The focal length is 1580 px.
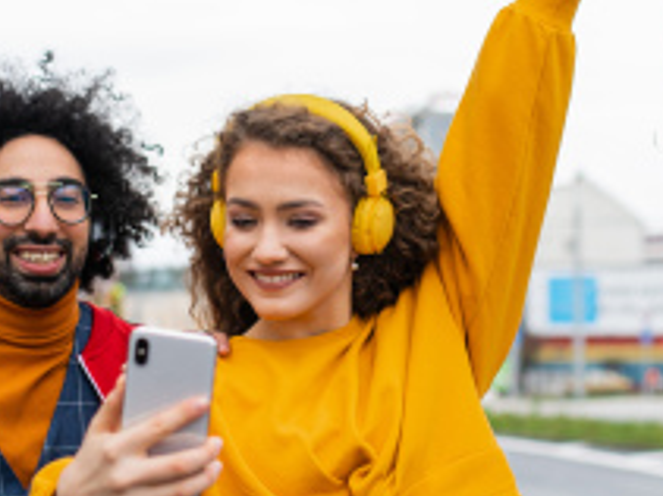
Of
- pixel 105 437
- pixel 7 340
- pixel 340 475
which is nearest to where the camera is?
pixel 105 437

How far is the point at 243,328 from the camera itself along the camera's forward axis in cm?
246

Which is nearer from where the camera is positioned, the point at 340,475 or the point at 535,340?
the point at 340,475

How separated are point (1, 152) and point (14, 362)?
0.45m

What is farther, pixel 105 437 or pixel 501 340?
pixel 501 340

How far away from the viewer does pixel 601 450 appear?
87.8 feet

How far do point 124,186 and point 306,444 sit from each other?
49.2 inches

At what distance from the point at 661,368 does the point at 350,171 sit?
75.6m

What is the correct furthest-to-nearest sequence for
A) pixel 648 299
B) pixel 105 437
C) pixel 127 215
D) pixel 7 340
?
1. pixel 648 299
2. pixel 127 215
3. pixel 7 340
4. pixel 105 437

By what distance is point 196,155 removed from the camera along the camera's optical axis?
2519 mm

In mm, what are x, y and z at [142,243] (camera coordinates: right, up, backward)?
(-401, 10, -3343)

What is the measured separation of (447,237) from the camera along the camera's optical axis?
7.78 ft

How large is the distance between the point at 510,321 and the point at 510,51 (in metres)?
0.40

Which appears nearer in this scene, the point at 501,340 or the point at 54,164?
the point at 501,340

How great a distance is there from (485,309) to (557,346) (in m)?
77.4

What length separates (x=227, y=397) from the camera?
2163mm

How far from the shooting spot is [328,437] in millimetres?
2128

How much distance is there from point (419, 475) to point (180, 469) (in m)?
0.58

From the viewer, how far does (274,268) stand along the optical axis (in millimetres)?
2185

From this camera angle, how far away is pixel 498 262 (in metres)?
2.32

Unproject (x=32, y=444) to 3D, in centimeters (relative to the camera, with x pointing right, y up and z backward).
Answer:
(-50, -33, -265)

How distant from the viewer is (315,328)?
227cm

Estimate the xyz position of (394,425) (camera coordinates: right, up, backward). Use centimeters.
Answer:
(9, -24, -216)
